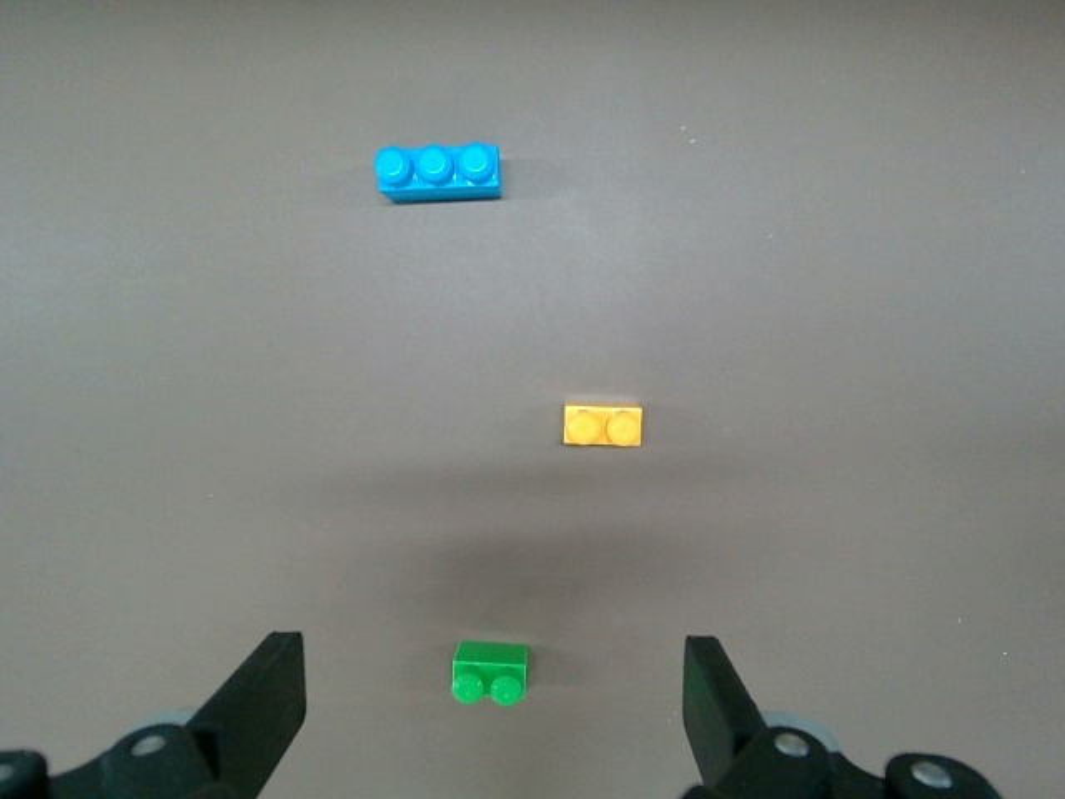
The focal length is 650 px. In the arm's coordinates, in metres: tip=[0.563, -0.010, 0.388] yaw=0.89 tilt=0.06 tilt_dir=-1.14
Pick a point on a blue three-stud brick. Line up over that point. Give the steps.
Blue three-stud brick: pixel (435, 173)
Where the gripper would land: (537, 414)
Gap right in the image ≈ -0.074 m
Gap up in the image ≈ 0.193 m
Image right, in the arm's axes = (cos(yaw), sin(yaw)) = (cos(0.89), sin(0.89)) = (0.629, 0.777)
Image up, in the arm's axes = (-sin(yaw), cos(yaw)) = (-0.777, 0.629)
Move = gap right × image right + gap up × image up = -0.074 × (0.629, 0.777) + 0.193 × (-0.777, 0.629) = (-0.197, 0.064) m
New position = tip + move = (0.563, -0.010) + (-0.197, 0.064) = (0.366, 0.054) m
Distance to move = √((-0.197)² + 0.064²) = 0.207 m
Already lined up (within 0.02 m)? 0.207 ≥ 0.02, so no
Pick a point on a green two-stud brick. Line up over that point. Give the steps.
Green two-stud brick: pixel (486, 669)
Where the gripper would land: (537, 414)
Gap right in the image ≈ -0.047 m
Gap up in the image ≈ -0.213 m
Image right, in the arm's axes = (cos(yaw), sin(yaw)) = (cos(0.89), sin(0.89)) = (0.629, 0.777)
Image up, in the arm's axes = (-sin(yaw), cos(yaw)) = (-0.777, 0.629)
Move = gap right × image right + gap up × image up = -0.047 × (0.629, 0.777) + (-0.213) × (-0.777, 0.629) = (0.136, -0.170) m
New position = tip + move = (0.563, -0.010) + (0.136, -0.170) = (0.699, -0.180) m
Distance to move = √(0.136² + (-0.170)²) = 0.218 m
Already lined up (within 0.02 m)? 0.218 ≥ 0.02, so no
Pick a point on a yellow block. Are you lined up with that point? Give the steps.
Yellow block: pixel (589, 425)
Where the gripper would land: (537, 414)
Gap right in the image ≈ 0.042 m
Gap up in the image ≈ -0.002 m
Image right, in the arm's axes = (cos(yaw), sin(yaw)) = (cos(0.89), sin(0.89)) = (0.629, 0.777)
Image up, in the arm's axes = (-sin(yaw), cos(yaw)) = (-0.777, 0.629)
Move = gap right × image right + gap up × image up = 0.042 × (0.629, 0.777) + (-0.002) × (-0.777, 0.629) = (0.028, 0.031) m
New position = tip + move = (0.563, -0.010) + (0.028, 0.031) = (0.591, 0.021) m
Distance to move = √(0.028² + 0.031²) = 0.042 m
Lined up (within 0.02 m)? 0.042 ≥ 0.02, so no
